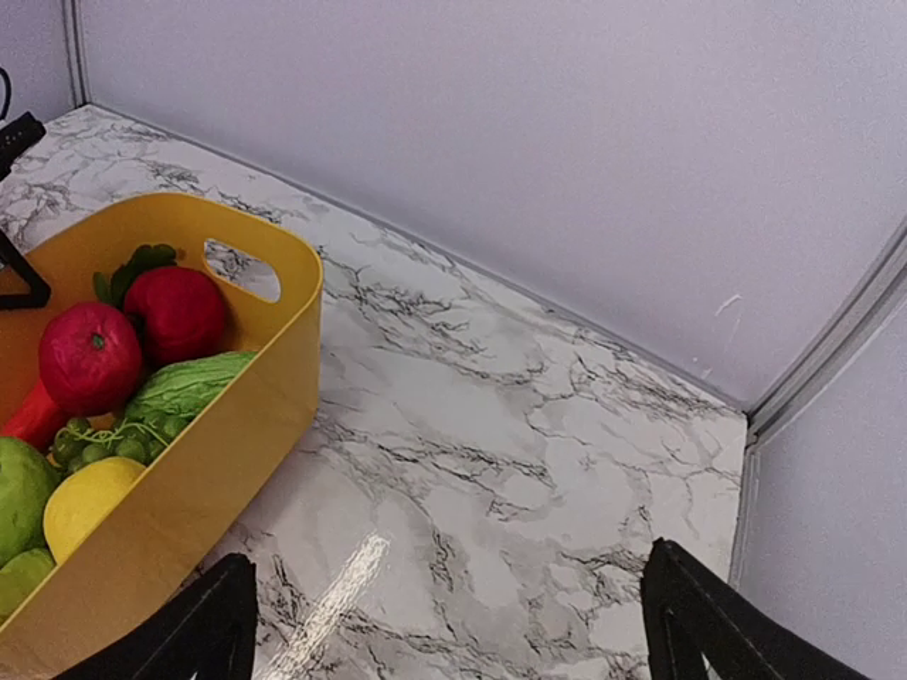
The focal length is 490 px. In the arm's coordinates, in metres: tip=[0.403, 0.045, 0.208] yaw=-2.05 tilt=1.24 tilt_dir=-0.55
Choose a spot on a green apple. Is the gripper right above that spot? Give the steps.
Green apple: pixel (30, 480)
Going straight down, the gripper lands at: (374, 669)
Offset right in the image ≈ -0.209 m
Offset up in the image ≈ 0.055 m
Image right, in the arm's axes = (cos(yaw), sin(yaw)) = (cos(-2.05), sin(-2.05)) = (-0.461, -0.887)
Image up, in the arm's axes = (-sin(yaw), cos(yaw)) = (0.887, -0.461)
Move = offset right × image right + offset up × image up = -0.209 × (-0.461, -0.887) + 0.055 × (0.887, -0.461) = (0.145, 0.160) m
Goal = tip + move = (0.403, 0.045) + (0.145, 0.160) = (0.548, 0.205) m
Length of the move = √(0.145² + 0.160²) = 0.216 m
Lined up (within 0.02 m)? 0.216 ≥ 0.02, so no
